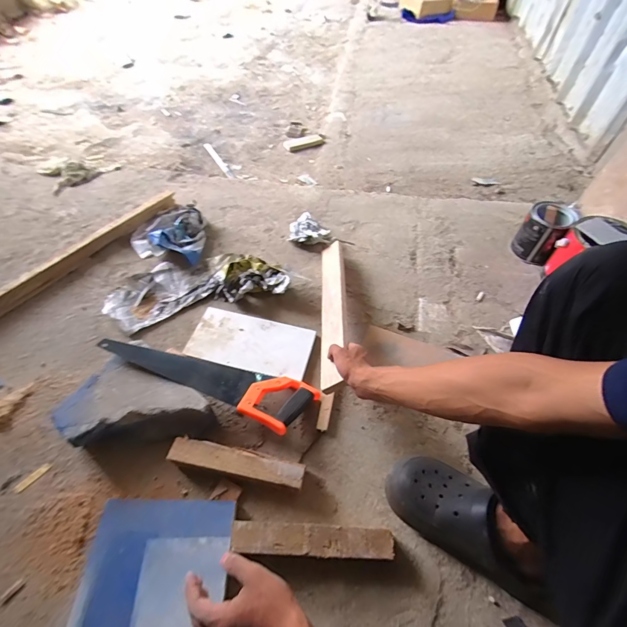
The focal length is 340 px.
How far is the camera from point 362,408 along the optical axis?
70.2 centimetres

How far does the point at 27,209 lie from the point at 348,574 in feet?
4.266

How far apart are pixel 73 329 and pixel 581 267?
962 mm

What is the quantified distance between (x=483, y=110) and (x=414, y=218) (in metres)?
0.954

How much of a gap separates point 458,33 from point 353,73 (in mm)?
908

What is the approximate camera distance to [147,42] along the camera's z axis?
193.7 cm

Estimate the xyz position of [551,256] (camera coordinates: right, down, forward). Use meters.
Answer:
(0.606, -0.144, 0.876)

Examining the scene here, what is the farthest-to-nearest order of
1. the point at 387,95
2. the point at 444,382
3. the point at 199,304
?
the point at 387,95 → the point at 199,304 → the point at 444,382

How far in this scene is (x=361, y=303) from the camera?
0.857 meters

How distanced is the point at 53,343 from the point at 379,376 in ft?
2.450

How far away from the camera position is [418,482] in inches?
21.74

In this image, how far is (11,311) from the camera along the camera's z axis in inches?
32.68

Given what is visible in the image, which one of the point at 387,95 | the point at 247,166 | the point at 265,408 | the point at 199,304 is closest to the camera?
the point at 265,408

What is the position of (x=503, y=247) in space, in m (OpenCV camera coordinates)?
(0.549, -0.192, 0.991)

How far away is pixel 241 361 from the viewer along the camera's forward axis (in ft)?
2.444

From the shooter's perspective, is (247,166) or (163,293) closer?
(163,293)

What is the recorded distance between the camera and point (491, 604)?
0.520 meters

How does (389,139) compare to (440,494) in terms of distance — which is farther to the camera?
(389,139)

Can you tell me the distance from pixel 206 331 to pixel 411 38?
7.394 ft

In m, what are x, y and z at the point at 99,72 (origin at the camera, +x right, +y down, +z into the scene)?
(-1.095, -1.235, 1.760)

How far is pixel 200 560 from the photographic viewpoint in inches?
20.81

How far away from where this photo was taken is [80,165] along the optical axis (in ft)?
3.784
